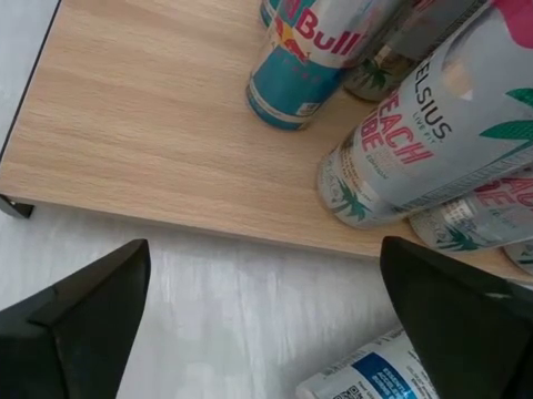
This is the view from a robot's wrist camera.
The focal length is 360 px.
If I crop a thin strip at a time from the left side, which of the carried can near [529, 205] or the blue-tabbed Red Bull can near [322, 32] stays in the picture longer?
A) the blue-tabbed Red Bull can B) the carried can
Answer:
B) the carried can
For someone standing across from the camera and looking straight back at it, is the blue-tabbed Red Bull can near [322, 32] to the left or right of the carried can near [529, 205]?
A) left B) right
Answer:
B) right
